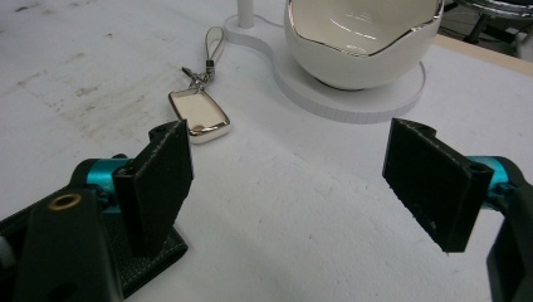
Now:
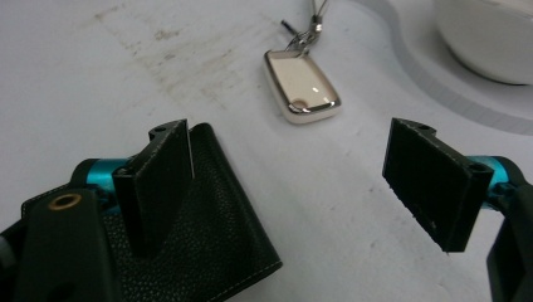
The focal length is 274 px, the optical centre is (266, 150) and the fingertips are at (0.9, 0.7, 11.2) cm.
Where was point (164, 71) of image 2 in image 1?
[85, 120]
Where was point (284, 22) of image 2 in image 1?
[184, 68]
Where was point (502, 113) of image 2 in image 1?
[346, 111]
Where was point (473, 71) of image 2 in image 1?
[327, 85]
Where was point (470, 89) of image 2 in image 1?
[326, 98]
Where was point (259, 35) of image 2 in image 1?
[167, 81]
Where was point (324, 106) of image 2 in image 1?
[218, 126]
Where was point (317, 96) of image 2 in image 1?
[212, 120]
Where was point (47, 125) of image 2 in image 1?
out of view
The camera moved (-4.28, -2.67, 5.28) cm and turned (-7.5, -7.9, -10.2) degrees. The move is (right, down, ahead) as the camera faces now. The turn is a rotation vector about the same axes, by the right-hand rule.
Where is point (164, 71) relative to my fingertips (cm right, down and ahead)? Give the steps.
In image 1: (85, 120)
Lens distortion: small
Corrected for the turn = (85, 120) rotated by (7.5, 7.9, 10.2) degrees = (141, 60)
Disparity in x = 141 − 164 = -23 px
Pixels from centre = 141 − 266 = -125 px
Depth = (focal length × move right − pixels from centre × move ahead) ÷ disparity = (274 × (-4.28) − (-125) × 5.28) ÷ (-23) = (-1172.72 − (-660)) ÷ (-23) = -512.72 ÷ (-23) = 22.3 cm
Right of the camera = (x − centre x) × depth ÷ focal length = (164 − 266) × 22.3 ÷ 274 = -8.3 cm
Down from the camera = (y − centre y) × depth ÷ focal length = (71 − 150) × 22.3 ÷ 274 = -6.4 cm
Offset = (right, down, depth) − fingertips = (-8.3, -6.4, 22.3) − (0.9, 0.7, 11.2) = (-9.2, -7.1, 11.1) cm
Between the fingers? no
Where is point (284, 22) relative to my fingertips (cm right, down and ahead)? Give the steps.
In image 1: (184, 68)
Lens distortion: small
Corrected for the turn = (184, 68) rotated by (7.5, 7.9, 10.2) degrees = (240, 20)
Disparity in x = 240 − 284 = -44 px
Pixels from centre = 240 − 266 = -26 px
Depth = (focal length × move right − pixels from centre × move ahead) ÷ disparity = (274 × (-4.28) − (-26) × 5.28) ÷ (-44) = (-1172.72 − (-137.28)) ÷ (-44) = -1035.44 ÷ (-44) = 23.5 cm
Right of the camera = (x − centre x) × depth ÷ focal length = (284 − 266) × 23.5 ÷ 274 = 1.5 cm
Down from the camera = (y − centre y) × depth ÷ focal length = (22 − 150) × 23.5 ÷ 274 = -11.0 cm
Offset = (right, down, depth) − fingertips = (1.5, -11.0, 23.5) − (0.9, 0.7, 11.2) = (0.6, -11.7, 12.3) cm
Between the fingers? no
